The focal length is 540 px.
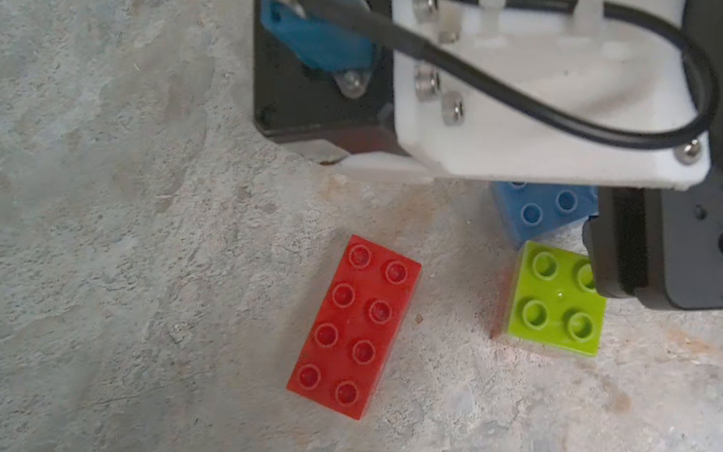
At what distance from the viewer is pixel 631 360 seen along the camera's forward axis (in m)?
0.21

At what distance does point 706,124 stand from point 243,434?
8.12 inches

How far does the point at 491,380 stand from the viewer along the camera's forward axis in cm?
22.3

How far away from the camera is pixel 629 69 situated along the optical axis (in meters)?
0.10

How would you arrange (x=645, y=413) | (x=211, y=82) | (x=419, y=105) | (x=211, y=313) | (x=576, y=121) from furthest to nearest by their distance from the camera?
(x=211, y=82) > (x=211, y=313) > (x=645, y=413) > (x=419, y=105) > (x=576, y=121)

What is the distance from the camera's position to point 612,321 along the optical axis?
0.22 meters

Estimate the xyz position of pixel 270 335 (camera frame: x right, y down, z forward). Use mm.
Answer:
(-36, 44, 242)

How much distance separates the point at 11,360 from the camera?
25.5cm

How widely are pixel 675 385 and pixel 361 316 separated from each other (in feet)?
0.45

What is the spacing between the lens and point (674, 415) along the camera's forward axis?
0.21 m

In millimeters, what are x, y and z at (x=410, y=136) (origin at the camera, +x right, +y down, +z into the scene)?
(10, -16, 110)

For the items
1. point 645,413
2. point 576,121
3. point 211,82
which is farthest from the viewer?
point 211,82

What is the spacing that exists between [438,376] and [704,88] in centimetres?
16.4

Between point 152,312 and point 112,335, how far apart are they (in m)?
0.02

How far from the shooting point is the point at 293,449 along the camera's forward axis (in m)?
0.23

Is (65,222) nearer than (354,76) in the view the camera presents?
No

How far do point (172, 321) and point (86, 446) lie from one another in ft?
0.18

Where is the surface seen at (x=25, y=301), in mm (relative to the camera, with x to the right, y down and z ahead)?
(-133, 30, 259)

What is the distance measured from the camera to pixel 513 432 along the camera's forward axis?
21.7 centimetres

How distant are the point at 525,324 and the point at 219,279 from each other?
133 millimetres

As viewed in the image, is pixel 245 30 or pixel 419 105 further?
pixel 245 30

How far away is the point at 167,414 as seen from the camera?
0.24 meters

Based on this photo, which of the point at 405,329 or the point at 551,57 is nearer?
the point at 551,57
